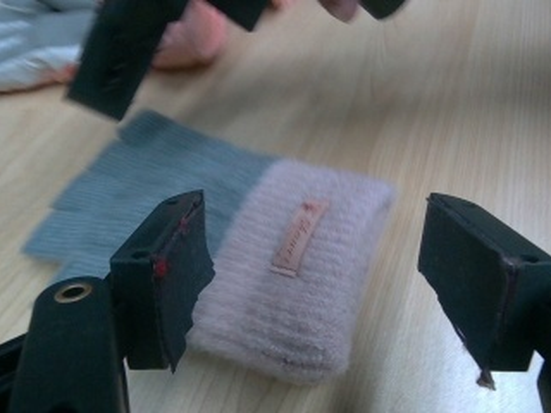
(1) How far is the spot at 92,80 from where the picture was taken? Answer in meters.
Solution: Depth: 0.146 meters.
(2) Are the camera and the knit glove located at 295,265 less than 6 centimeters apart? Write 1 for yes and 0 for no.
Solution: 0
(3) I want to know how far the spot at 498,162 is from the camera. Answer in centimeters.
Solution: It's 18.3 centimeters away.
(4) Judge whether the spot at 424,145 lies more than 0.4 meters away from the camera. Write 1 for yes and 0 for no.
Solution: 0
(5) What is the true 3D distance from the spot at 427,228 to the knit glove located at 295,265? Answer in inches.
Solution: Straight line: 2.3 inches.
